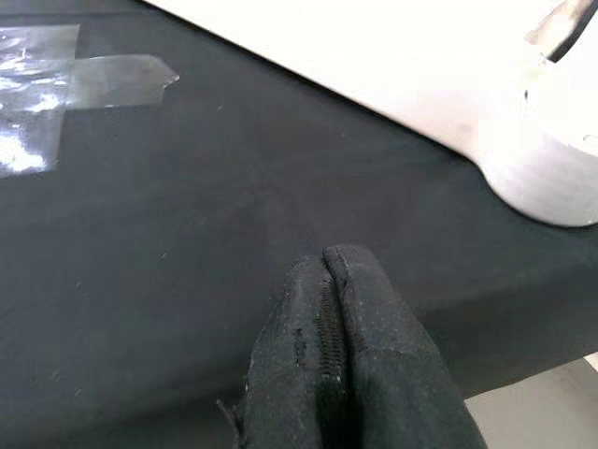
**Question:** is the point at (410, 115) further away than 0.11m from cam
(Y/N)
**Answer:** Y

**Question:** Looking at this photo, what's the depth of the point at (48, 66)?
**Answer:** about 23.0cm

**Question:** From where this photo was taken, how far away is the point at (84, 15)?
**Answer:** about 26.8cm

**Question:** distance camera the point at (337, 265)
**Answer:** about 7.9cm

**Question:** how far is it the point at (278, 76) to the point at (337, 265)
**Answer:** about 18.6cm

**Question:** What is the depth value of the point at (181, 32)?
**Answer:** about 25.9cm

